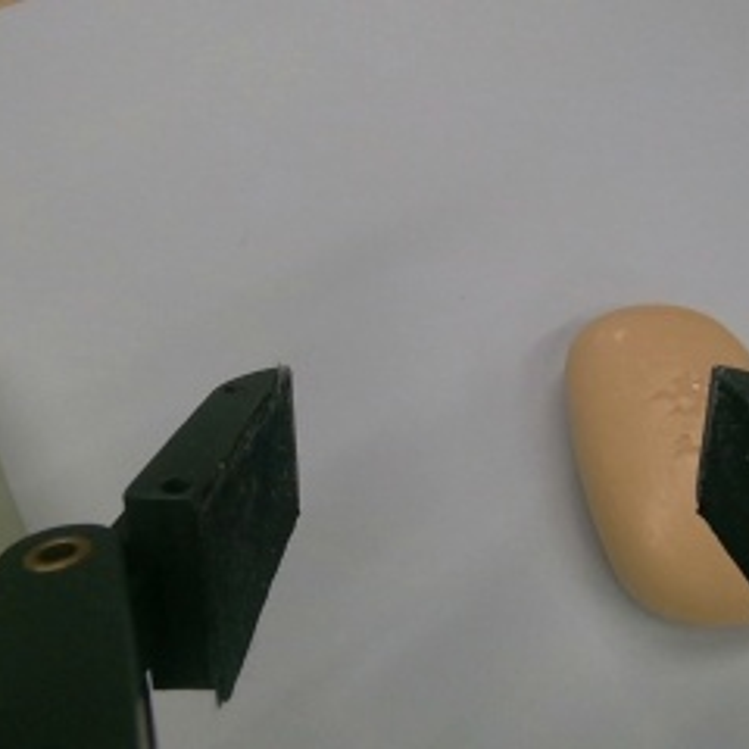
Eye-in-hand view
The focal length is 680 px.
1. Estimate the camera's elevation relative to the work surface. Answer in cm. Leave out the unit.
17.8
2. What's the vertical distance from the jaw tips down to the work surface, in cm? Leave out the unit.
7.7
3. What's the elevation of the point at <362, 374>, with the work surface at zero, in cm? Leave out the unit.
0.0
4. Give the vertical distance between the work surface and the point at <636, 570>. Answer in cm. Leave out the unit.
1.5
